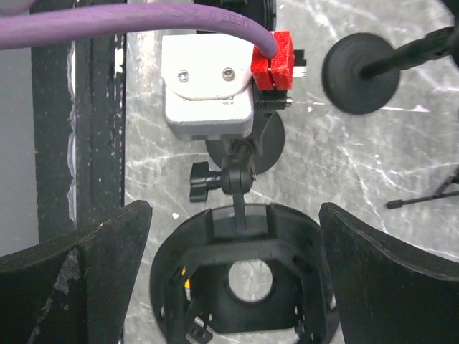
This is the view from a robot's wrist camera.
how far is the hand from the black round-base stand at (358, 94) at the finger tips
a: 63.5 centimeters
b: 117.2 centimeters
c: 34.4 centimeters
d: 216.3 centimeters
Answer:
c
